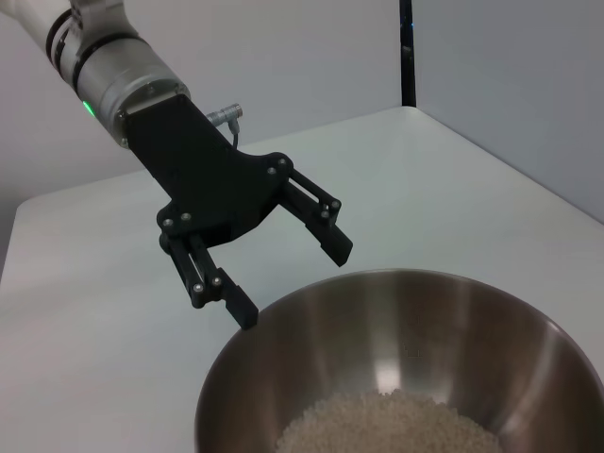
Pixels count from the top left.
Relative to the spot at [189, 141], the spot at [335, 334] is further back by 7.3 cm.
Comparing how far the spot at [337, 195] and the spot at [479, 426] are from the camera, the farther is the spot at [337, 195].
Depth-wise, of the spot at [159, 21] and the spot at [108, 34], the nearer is the spot at [108, 34].
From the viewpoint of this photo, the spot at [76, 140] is 79.5 cm away.
